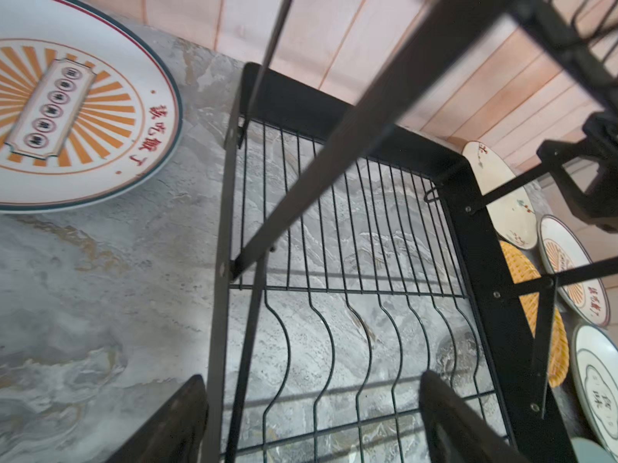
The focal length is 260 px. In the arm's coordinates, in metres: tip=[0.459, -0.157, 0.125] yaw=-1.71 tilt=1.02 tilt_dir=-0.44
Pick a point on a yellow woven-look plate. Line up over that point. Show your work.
Yellow woven-look plate: pixel (560, 360)
Where the gripper would land: (240, 388)
Offset right in the image ≈ 0.417 m
Offset up in the image ≈ 0.027 m
Image right, in the arm's axes = (cos(yaw), sin(yaw)) = (cos(-1.71), sin(-1.71)) = (-0.139, -0.990)
Image up, in the arm's axes = (-sin(yaw), cos(yaw)) = (0.990, -0.139)
Move = offset right * image right + offset up * image up = 0.417 * (-0.139, -0.990) + 0.027 * (0.990, -0.139) = (-0.031, -0.417) m
New position = tip + move = (0.459, -0.157) + (-0.031, -0.417) = (0.428, -0.574) m
Distance to move = sqrt((-0.031)^2 + (-0.417)^2) = 0.418 m
Lined up before moving (within 0.02 m)? 0.418 >= 0.02, so no
